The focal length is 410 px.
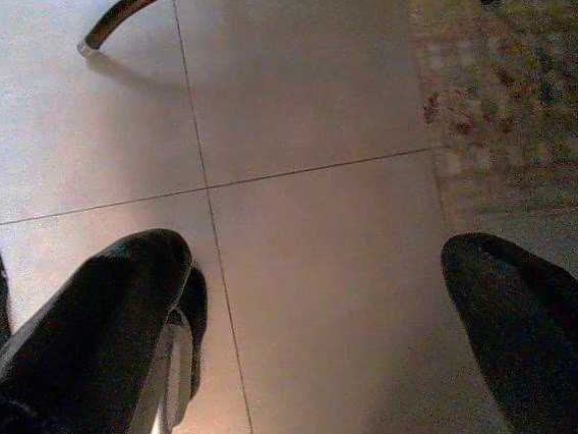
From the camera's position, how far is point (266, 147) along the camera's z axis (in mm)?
633

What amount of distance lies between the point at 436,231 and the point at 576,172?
0.28 m

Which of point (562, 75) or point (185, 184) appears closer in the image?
point (185, 184)

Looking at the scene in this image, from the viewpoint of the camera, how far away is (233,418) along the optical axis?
62.4cm

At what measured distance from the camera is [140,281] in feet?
0.25

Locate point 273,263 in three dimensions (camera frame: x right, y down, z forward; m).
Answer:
(-0.025, 0.071, 0.633)

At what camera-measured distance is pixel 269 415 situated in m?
0.63

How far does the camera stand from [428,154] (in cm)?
68.2

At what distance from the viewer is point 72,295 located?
0.216ft

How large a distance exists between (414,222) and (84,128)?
1.739 feet

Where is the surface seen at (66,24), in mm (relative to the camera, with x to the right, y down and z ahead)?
(-331, -285, 594)

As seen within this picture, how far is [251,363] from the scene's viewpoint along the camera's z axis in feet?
2.06

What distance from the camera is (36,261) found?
58.6 centimetres

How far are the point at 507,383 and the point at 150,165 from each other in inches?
23.41

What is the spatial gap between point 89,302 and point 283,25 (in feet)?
2.15

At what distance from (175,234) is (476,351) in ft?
0.24

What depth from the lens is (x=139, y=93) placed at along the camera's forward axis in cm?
60.7

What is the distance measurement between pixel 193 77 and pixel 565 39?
644mm

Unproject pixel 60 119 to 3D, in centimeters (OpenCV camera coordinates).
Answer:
(-33.7, -14.3, 59.2)

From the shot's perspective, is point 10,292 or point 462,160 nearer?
point 10,292
